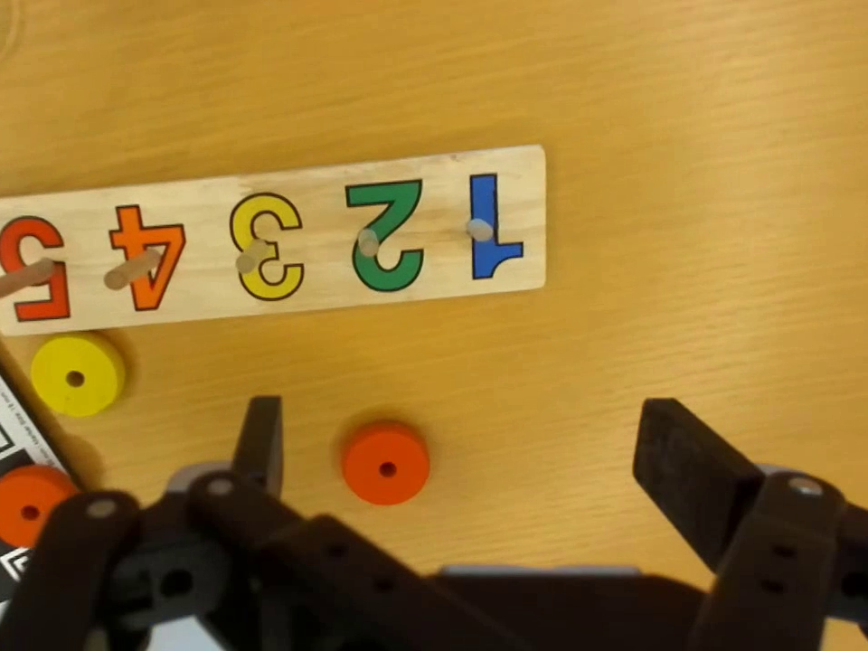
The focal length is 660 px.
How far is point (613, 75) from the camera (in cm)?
24.1
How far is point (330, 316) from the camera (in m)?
0.272
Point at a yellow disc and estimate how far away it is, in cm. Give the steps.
Position in the image: (79, 367)
Edges: (31, 374), (125, 374)
Size in pixels = 125 - 31 = 94 px
Real size: about 3.8 cm
Distance from the camera = focal length * real size / size in pixels = 660 * 3.8 / 94 = 26.7 cm
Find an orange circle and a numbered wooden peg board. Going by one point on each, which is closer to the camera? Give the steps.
Orange circle: pixel (384, 455), depth: about 27.7 cm
Numbered wooden peg board: pixel (412, 197), depth: about 24.4 cm
Compare the depths: 24.4 < 27.7
Answer: numbered wooden peg board
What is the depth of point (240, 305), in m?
0.258
